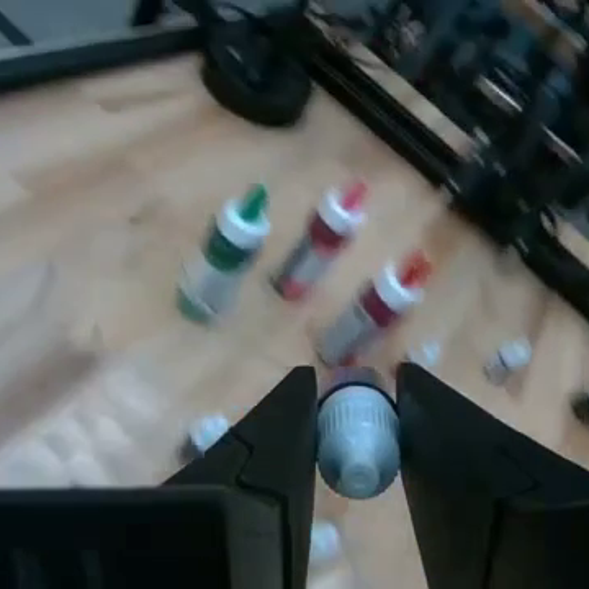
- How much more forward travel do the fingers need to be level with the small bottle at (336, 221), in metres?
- 0.27 m
